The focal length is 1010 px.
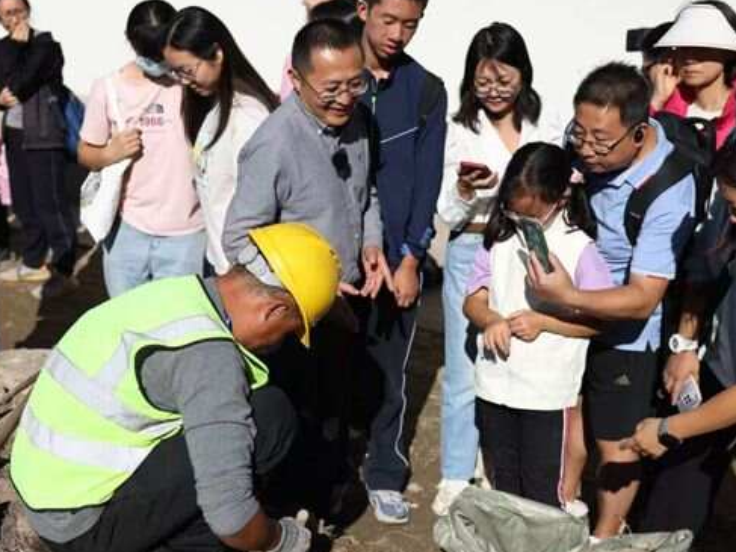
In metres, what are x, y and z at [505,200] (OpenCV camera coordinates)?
(0.43, -0.24, 3.21)

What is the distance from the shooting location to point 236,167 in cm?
363

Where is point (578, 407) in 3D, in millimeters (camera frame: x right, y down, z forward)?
(721, 451, 3460)

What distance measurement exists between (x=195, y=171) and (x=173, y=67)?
39 centimetres

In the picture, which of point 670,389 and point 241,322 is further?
point 670,389

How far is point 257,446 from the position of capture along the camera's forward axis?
276cm

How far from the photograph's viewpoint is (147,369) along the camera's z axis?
2.41 meters

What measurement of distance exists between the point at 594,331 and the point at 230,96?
4.97 feet

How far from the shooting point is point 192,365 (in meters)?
2.36

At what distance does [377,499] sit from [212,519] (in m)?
1.45

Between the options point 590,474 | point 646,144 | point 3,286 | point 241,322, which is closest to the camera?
point 241,322

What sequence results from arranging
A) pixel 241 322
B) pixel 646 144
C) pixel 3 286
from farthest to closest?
pixel 3 286 > pixel 646 144 > pixel 241 322

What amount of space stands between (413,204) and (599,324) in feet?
2.63

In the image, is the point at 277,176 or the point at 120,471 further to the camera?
the point at 277,176

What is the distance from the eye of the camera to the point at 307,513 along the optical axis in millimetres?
3356

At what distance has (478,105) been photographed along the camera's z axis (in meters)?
3.59

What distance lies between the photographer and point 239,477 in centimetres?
241

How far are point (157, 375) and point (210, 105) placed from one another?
155cm

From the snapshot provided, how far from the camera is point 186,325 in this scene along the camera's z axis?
240 cm

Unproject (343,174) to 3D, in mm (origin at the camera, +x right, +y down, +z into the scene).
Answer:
(-79, -331, 3322)

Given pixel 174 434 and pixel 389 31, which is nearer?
pixel 174 434

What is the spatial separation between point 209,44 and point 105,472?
5.18 ft

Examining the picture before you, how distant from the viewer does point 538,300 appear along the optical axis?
10.7 ft
